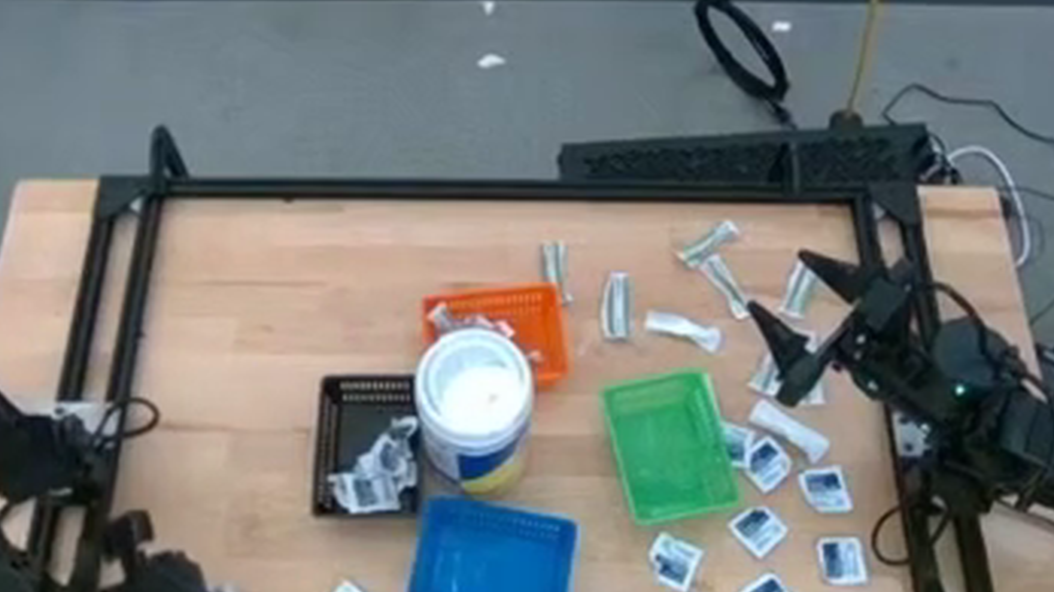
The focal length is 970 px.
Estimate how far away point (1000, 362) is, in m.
0.804
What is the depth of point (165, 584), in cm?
81.4
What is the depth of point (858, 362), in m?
0.905
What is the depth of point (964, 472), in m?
0.911
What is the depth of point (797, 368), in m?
0.883
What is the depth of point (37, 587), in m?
0.694
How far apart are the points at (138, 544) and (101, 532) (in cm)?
4.3
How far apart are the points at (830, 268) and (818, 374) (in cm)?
12.7
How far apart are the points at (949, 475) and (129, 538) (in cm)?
76.0
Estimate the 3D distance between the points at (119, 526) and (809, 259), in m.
0.702
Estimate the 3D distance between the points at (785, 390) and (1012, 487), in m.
0.236
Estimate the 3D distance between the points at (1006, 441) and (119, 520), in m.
0.790
